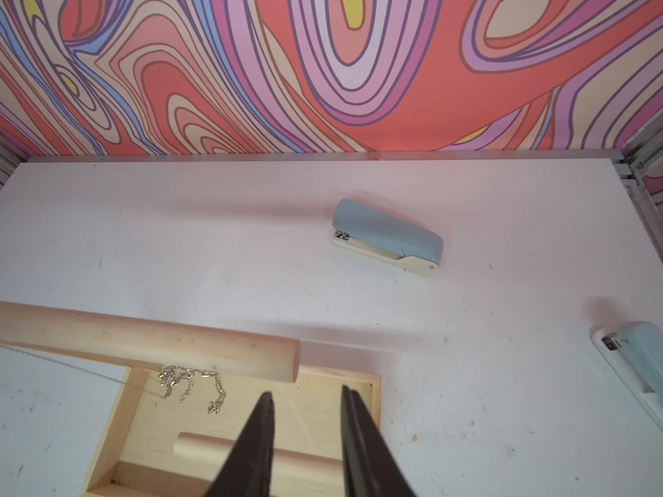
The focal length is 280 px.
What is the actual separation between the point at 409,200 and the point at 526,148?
232 mm

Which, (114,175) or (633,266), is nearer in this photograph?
(633,266)

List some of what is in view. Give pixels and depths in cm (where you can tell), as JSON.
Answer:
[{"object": "necklace", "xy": [168, 377]}, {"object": "blue-grey stapler", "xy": [387, 236], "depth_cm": 36.2}]

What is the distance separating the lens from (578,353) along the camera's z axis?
0.344 m

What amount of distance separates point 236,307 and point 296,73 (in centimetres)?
33.5

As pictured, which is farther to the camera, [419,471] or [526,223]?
[526,223]

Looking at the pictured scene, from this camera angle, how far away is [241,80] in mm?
426

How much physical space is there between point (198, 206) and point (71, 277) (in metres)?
0.225

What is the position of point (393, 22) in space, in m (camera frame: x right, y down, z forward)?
(0.077, -0.267, 0.359)

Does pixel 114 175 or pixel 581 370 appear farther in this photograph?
pixel 114 175

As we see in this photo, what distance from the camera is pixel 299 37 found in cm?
37.6

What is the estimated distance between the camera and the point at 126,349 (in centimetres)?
12.7

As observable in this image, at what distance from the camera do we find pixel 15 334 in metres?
0.133

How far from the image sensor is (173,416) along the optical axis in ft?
1.076

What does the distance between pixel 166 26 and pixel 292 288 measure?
383 mm

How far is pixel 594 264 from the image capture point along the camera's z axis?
1.279ft

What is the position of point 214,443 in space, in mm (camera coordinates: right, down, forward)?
(-84, 130, 192)

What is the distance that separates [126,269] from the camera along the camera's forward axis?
42.1 centimetres
